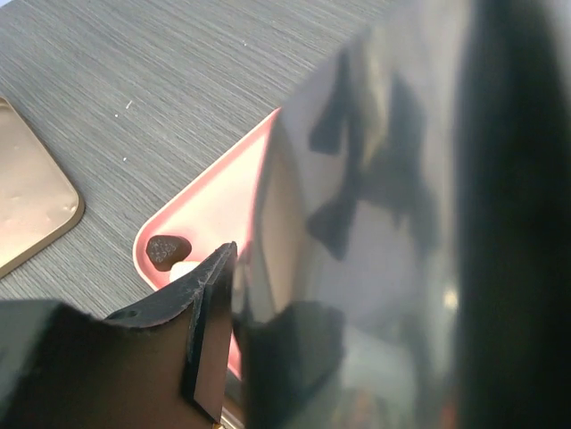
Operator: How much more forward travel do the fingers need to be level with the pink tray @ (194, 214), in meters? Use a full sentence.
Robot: Along the tool axis, the pink tray @ (194, 214) sits beyond the tool tip by 0.112 meters.
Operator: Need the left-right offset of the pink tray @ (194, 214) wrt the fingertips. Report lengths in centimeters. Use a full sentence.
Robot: The left/right gap between the gripper fingers and the pink tray @ (194, 214) measures 7.8 centimeters to the left.
